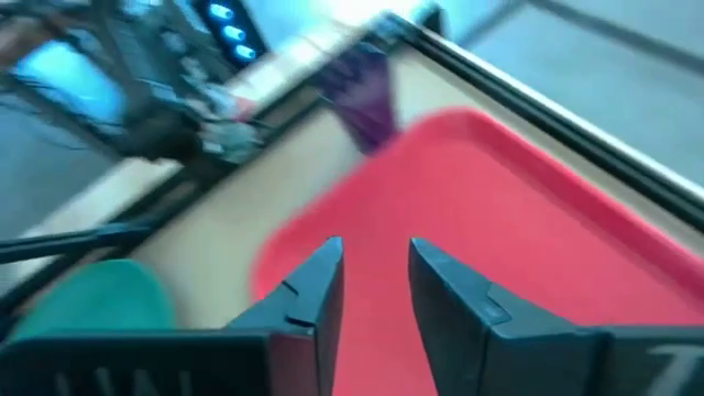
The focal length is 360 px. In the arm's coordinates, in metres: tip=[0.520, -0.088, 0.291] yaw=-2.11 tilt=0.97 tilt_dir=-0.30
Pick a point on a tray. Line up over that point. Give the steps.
Tray: at (460, 187)
Going straight down, the gripper lands at: (459, 374)
Gap right in the image ≈ 0.034 m
Gap up in the image ≈ 0.207 m
Image right, in the arm's axes = (cos(yaw), sin(yaw)) = (cos(-2.11), sin(-2.11)) = (-0.513, -0.858)
Image up, in the arm's axes = (-sin(yaw), cos(yaw)) = (0.858, -0.513)
Move = gap right · image right + gap up · image up = 0.034 · (-0.513, -0.858) + 0.207 · (0.858, -0.513) = (0.160, -0.135) m
Target = tip + move = (0.520, -0.088) + (0.160, -0.135) = (0.680, -0.223) m
Length of the move = √(0.160² + (-0.135)²) = 0.209 m
Lined up before the move (within 0.02 m)? 0.209 ≥ 0.02, so no
